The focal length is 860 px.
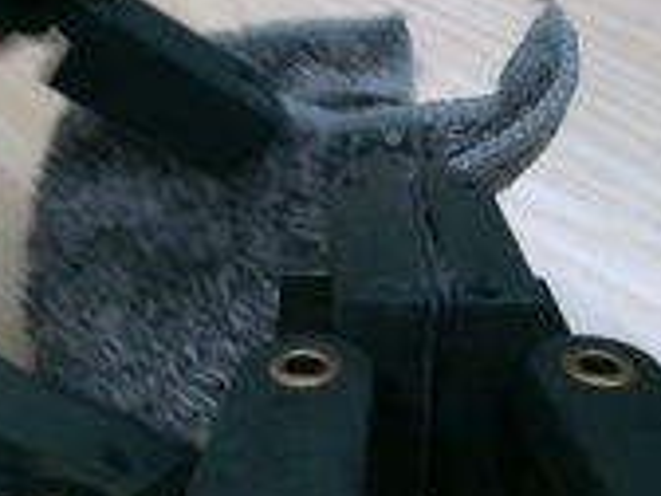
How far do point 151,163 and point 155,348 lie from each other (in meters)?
0.038

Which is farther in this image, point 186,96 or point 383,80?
point 383,80

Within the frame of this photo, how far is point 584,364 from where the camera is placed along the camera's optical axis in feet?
0.240

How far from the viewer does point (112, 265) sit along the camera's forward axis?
17.9 cm

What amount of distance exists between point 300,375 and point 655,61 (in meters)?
0.232

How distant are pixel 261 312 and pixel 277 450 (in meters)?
0.104

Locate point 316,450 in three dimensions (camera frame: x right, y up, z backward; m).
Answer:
(-0.001, -0.014, -0.063)

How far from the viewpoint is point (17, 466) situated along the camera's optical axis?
85 mm

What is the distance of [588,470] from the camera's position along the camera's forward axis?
6.2cm

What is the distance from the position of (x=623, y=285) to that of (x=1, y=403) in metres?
0.180

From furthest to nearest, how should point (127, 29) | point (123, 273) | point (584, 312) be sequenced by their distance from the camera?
point (584, 312)
point (123, 273)
point (127, 29)

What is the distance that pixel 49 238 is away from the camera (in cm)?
18.7

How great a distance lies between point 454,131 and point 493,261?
2.97 inches

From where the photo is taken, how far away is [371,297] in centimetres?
7.8

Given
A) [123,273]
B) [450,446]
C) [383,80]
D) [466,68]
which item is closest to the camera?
[450,446]

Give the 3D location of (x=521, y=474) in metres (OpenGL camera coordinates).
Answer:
(0.017, -0.020, -0.079)

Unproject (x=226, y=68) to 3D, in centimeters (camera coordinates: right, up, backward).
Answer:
(-1.8, 3.2, -14.9)

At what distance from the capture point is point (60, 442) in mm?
86

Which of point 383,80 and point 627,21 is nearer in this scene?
point 383,80

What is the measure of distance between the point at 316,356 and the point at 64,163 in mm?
128

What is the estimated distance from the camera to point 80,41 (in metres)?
0.128

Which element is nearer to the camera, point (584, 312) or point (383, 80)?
point (584, 312)

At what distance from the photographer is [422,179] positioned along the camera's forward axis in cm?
10.8
